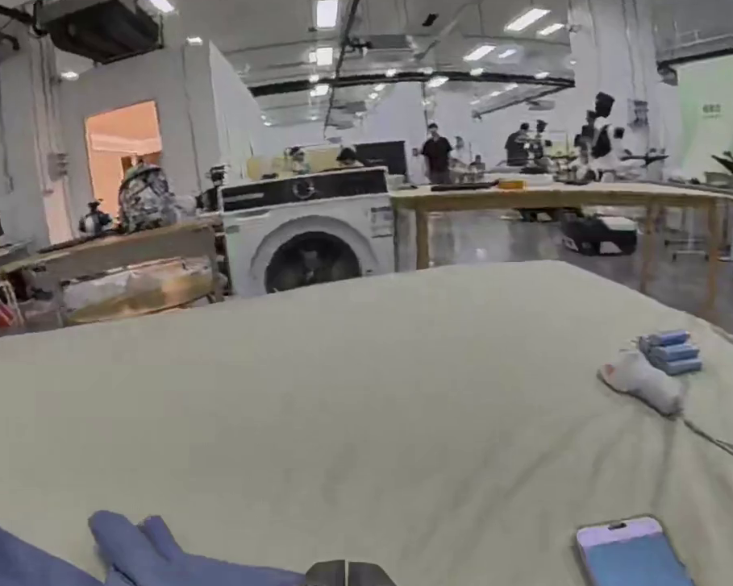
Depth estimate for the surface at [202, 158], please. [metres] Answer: about 6.148 m
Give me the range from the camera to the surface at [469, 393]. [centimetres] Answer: about 53.3 cm
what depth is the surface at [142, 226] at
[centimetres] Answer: about 170.5 cm
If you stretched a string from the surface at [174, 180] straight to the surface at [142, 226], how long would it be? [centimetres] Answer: about 500.0 cm
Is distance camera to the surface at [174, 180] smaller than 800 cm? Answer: yes
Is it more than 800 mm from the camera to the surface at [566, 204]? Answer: yes
